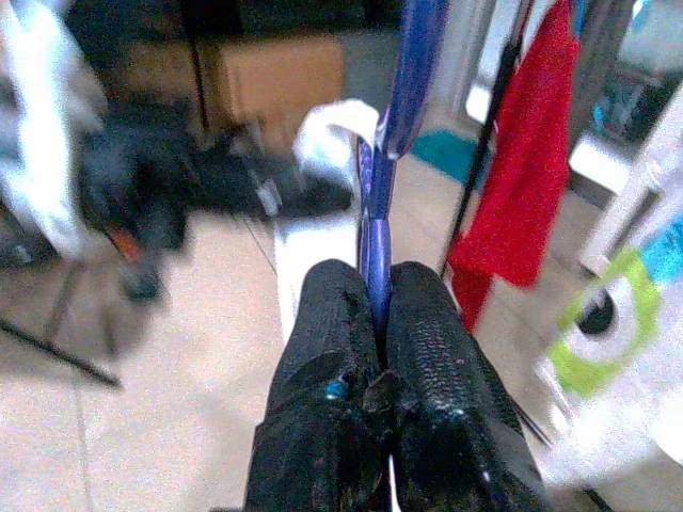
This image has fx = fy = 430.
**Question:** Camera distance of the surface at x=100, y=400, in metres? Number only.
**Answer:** 0.907

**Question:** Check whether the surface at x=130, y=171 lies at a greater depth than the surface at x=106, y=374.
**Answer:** no

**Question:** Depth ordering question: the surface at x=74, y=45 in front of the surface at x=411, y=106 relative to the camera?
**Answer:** no

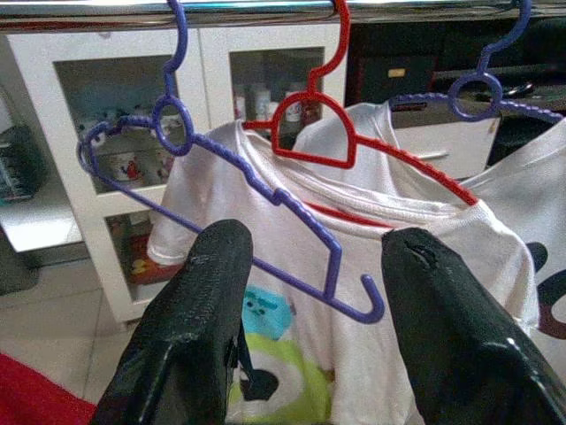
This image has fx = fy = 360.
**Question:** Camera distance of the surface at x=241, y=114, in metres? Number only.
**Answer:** 0.932

